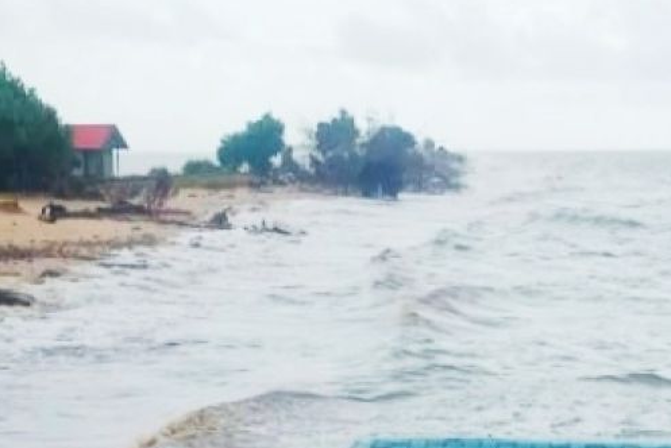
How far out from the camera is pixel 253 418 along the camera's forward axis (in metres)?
14.9

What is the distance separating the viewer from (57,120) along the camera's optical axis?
2429 inches

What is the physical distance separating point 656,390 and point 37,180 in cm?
4916

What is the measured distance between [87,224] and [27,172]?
1465 cm

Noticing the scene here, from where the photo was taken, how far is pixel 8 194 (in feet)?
197

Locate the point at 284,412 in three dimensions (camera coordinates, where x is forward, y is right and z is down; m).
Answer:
(15.47, -0.63, 2.29)

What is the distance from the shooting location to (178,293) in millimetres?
30295

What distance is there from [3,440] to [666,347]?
12049mm

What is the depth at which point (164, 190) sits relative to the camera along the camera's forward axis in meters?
58.4

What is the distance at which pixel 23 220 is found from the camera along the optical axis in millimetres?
47191

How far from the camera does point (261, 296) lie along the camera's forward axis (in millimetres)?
30053

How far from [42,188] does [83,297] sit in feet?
119

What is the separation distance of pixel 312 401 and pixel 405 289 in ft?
45.1

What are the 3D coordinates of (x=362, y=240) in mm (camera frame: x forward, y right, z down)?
(50938, 1042, 673)

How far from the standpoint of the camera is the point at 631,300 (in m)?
29.1

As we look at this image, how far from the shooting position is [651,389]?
691 inches

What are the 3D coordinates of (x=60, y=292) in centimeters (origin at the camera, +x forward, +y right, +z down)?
(2868, -629, 156)
